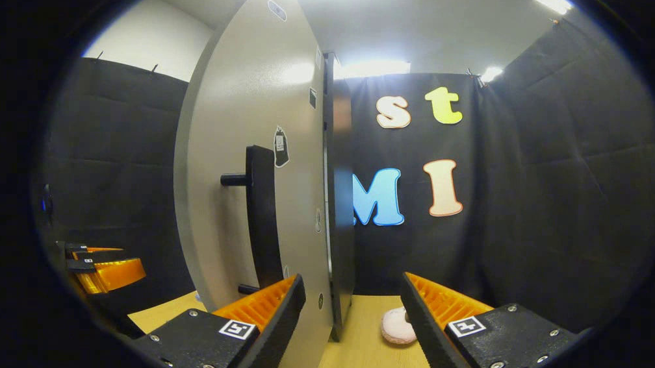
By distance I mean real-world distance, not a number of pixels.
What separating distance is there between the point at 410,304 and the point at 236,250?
13.9 cm

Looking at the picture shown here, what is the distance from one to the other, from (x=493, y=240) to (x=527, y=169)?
37.7 cm

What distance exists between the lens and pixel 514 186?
56.9 centimetres

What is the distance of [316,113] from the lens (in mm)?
377

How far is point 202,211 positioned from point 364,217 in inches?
32.85

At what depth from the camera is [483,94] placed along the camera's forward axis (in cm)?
75.7

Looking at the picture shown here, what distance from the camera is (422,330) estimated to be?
0.076 m

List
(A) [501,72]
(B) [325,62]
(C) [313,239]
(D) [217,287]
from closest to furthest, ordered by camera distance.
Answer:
(D) [217,287], (C) [313,239], (B) [325,62], (A) [501,72]

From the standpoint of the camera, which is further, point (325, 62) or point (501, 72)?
point (501, 72)

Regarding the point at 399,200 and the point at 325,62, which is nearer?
the point at 325,62

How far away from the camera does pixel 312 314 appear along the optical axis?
0.980 feet

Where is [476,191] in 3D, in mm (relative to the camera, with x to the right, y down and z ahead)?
(670, 38, 761)

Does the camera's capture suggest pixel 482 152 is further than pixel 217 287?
Yes

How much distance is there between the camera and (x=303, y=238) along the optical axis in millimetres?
298

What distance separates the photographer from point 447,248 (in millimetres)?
765

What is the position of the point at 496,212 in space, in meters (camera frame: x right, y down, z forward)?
(0.714, 0.142, 0.658)

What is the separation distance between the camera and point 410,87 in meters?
0.966

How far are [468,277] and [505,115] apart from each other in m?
0.866

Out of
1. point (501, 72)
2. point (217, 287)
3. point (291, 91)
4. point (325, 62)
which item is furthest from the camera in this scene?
point (501, 72)

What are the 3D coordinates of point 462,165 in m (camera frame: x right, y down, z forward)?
(0.620, -0.100, 0.810)

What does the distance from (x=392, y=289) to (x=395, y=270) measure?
114mm

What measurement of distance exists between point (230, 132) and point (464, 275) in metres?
1.037

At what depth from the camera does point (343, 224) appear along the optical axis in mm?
499
